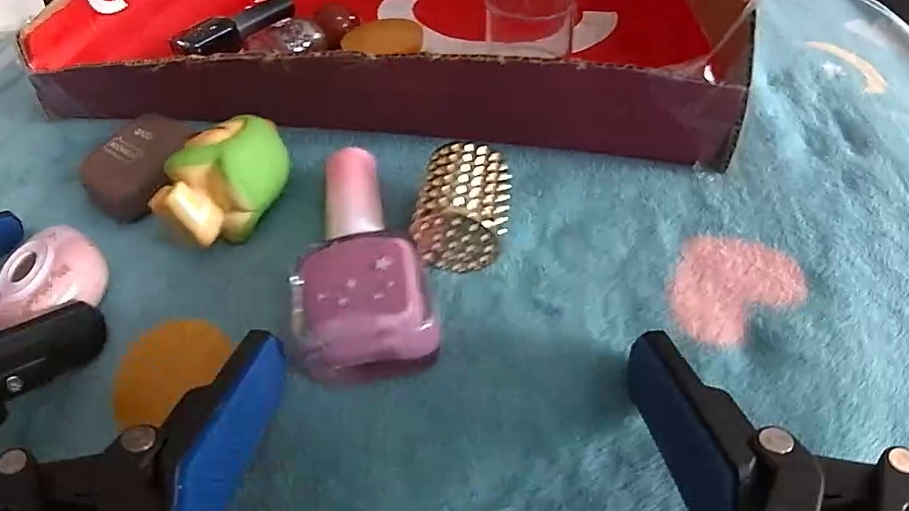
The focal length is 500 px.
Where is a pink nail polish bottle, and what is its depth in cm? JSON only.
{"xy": [360, 301], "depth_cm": 11.4}
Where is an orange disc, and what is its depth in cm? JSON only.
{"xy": [178, 356], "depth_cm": 10.3}
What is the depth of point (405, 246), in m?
0.126
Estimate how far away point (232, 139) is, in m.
0.142
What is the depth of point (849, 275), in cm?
12.5
